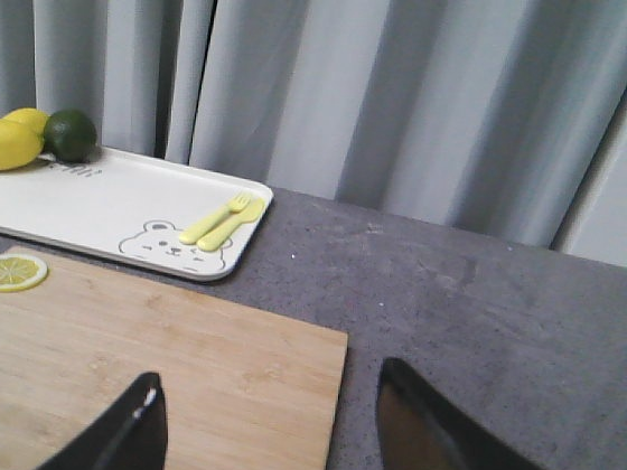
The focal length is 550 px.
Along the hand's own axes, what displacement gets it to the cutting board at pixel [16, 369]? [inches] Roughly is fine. Go 7 inches to the left, 6 inches down and 9 inches forward.
